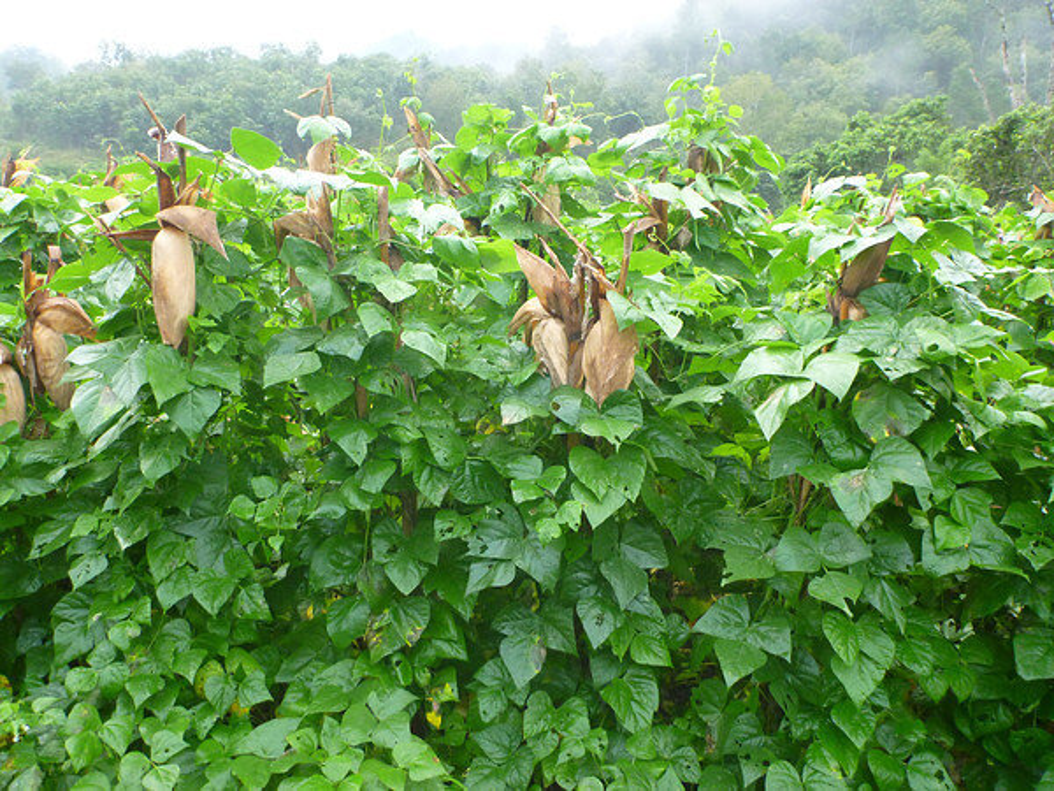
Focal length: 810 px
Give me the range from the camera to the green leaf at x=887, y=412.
1.39 m
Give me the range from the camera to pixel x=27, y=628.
1.71 m
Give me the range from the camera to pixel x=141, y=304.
1.58 m
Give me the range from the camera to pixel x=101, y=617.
1.57 m
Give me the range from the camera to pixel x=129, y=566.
1.58 m
